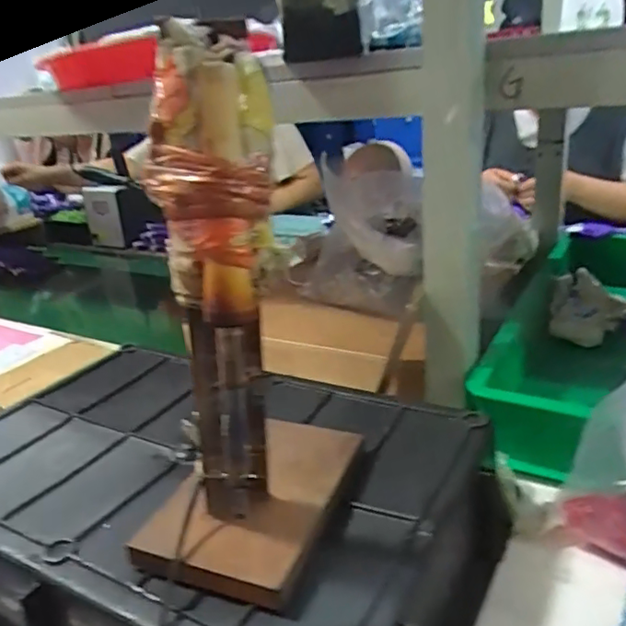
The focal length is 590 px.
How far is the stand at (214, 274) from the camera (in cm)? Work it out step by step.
Edge pixels: (247, 47), (233, 600)
Physical size ≈ 31.9 cm
Size in the image = √((247 - 233)² + (600 - 47)²) = 553 px
Distance = focal length · physical size / size in the image = 590 · 31.9 / 553 = 34.0 cm
